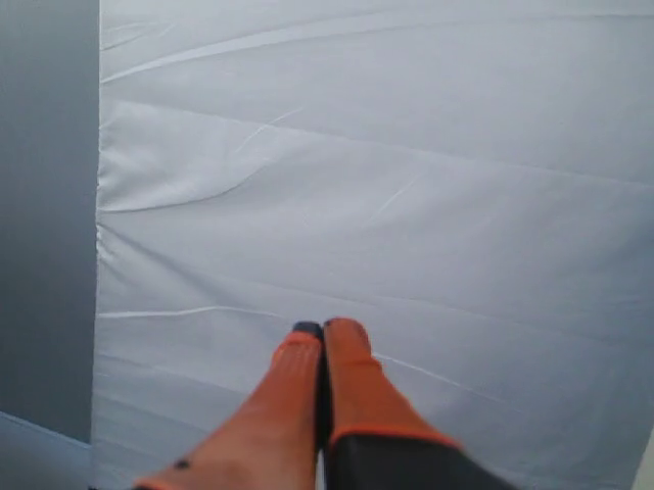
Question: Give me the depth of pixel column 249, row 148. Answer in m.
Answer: I'd say 0.70m.

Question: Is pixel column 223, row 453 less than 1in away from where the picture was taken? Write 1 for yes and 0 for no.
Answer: 0

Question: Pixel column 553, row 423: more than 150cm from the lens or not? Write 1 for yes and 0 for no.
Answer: 0

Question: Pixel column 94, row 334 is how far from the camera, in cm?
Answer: It's about 83cm away.

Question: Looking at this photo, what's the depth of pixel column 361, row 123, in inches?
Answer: Around 26in.

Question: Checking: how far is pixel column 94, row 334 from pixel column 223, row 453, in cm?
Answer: Around 86cm.

